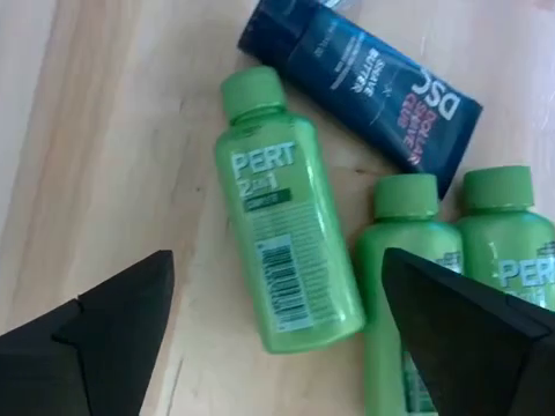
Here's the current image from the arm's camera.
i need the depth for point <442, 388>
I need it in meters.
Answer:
~0.08 m
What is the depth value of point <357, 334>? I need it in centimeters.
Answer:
~15 cm
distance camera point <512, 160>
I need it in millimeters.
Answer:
~166 mm
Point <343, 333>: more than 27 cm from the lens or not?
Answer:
no
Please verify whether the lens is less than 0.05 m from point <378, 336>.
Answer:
no
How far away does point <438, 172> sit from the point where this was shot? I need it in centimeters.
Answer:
~15 cm
